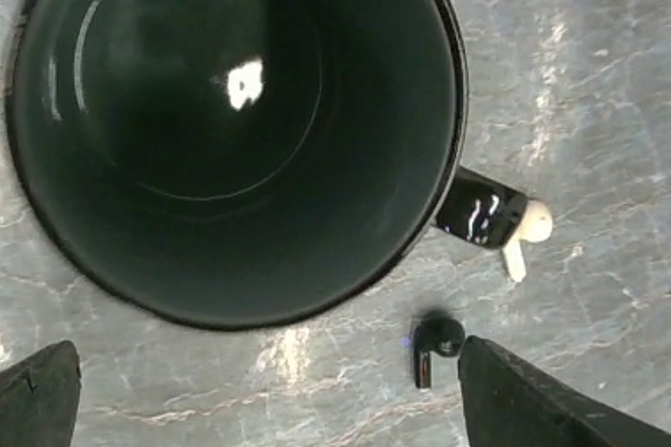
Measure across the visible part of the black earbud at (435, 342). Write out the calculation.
Physical size ≈ 2.4 cm
Edge pixels: (414, 368), (455, 319)
Size in the image = √((455 − 414)² + (368 − 319)²) = 64 px
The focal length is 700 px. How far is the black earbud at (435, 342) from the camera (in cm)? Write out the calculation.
Distance from the camera = focal length × physical size / size in the image = 700 × 2.4 / 64 = 26.2 cm
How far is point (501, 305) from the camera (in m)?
0.268
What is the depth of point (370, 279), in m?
0.151
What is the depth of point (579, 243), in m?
0.266
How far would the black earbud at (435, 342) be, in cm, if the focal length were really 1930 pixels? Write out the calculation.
Distance from the camera = focal length × physical size / size in the image = 1930 × 2.4 / 64 = 72.4 cm
